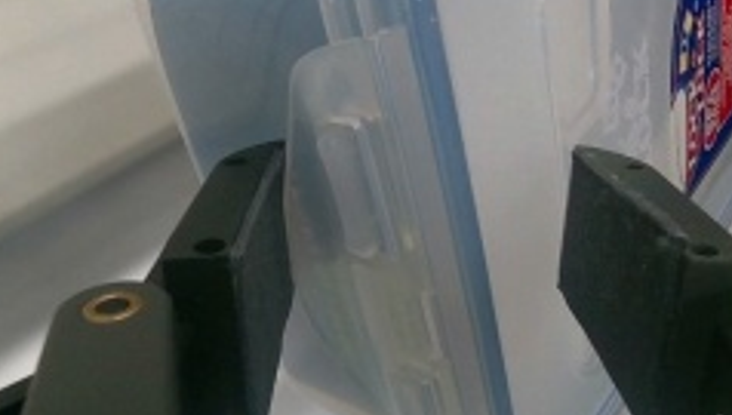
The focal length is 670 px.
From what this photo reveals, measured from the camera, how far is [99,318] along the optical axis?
73 mm

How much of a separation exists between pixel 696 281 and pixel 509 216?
0.04 m

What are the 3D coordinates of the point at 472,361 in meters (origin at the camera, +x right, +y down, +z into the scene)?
(0.018, 0.025, 0.110)

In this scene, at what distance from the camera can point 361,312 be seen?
12.0 cm

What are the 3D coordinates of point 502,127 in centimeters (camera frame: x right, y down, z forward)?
(2.2, -1.3, 10.9)

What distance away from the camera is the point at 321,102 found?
0.10 meters

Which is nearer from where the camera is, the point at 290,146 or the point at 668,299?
the point at 668,299

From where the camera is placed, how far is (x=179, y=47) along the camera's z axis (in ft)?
0.44

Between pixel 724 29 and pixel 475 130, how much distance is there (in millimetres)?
132

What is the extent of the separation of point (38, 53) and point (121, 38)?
0.04 meters

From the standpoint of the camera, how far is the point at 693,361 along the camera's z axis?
7.9 centimetres

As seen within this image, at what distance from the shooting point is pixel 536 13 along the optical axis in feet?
0.37

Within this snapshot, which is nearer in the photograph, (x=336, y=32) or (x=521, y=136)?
(x=336, y=32)

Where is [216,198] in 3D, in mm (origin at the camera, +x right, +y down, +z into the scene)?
(-21, -1, 93)

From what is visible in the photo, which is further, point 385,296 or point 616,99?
point 616,99

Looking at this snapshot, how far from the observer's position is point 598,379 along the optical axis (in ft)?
0.53

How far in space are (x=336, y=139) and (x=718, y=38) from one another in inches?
5.68

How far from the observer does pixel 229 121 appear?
0.438 ft

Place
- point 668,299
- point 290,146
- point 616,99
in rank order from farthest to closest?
point 616,99
point 290,146
point 668,299

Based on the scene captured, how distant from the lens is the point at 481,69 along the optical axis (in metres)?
0.10

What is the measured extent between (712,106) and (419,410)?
138 mm

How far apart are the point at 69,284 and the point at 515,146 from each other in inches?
7.55

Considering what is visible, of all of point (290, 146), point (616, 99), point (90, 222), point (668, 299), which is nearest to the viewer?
point (668, 299)
